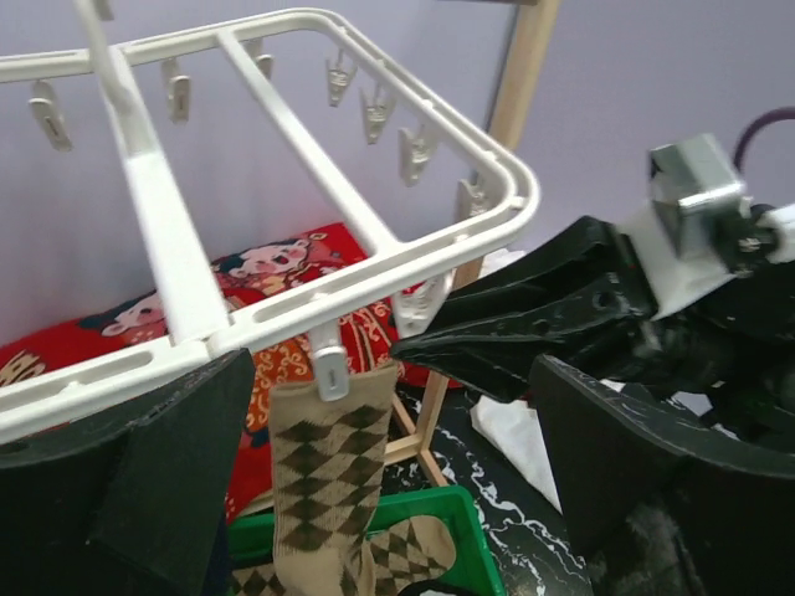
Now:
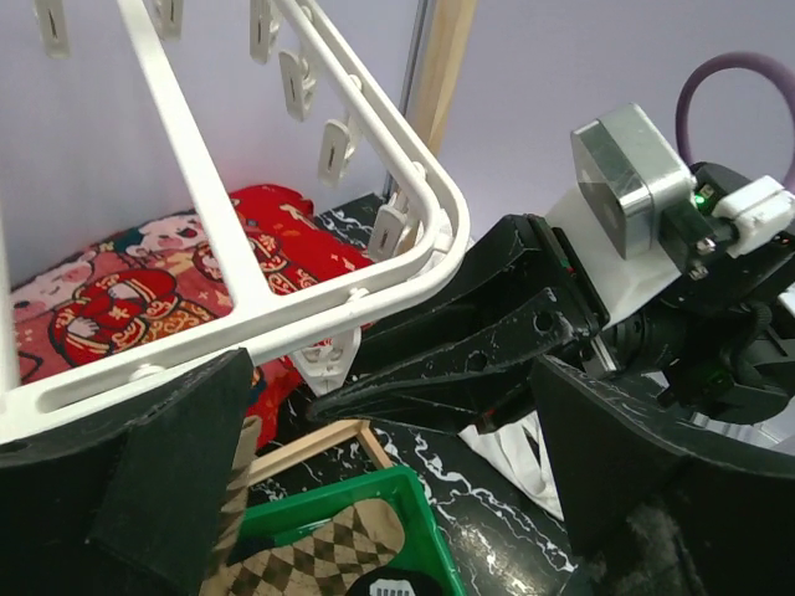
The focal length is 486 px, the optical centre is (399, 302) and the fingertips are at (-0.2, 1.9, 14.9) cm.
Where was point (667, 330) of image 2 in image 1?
[714, 349]
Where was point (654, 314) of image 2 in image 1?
[702, 332]
